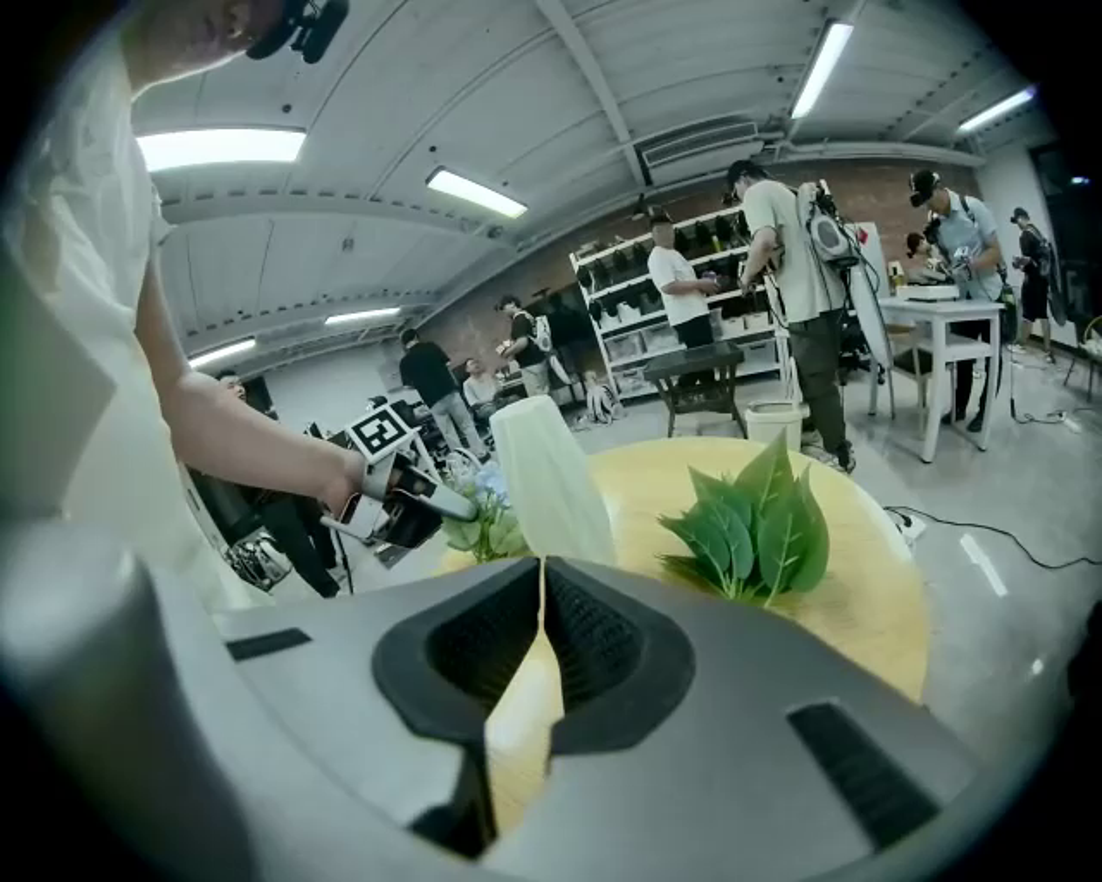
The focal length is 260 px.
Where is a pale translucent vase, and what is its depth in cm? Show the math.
Pixel: (557, 500)
Endpoints: (511, 504), (590, 473)
Size in pixels = sqrt((590 - 511)**2 + (504 - 473)**2) = 85 px
True size ~ 6.1 cm
Depth = focal length * true size / size in pixels = 260 * 6.1 / 85 = 18.7 cm
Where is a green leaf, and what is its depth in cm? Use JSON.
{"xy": [767, 483], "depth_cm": 17.1}
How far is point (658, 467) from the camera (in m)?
0.431
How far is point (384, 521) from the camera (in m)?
0.267
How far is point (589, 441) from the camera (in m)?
2.594
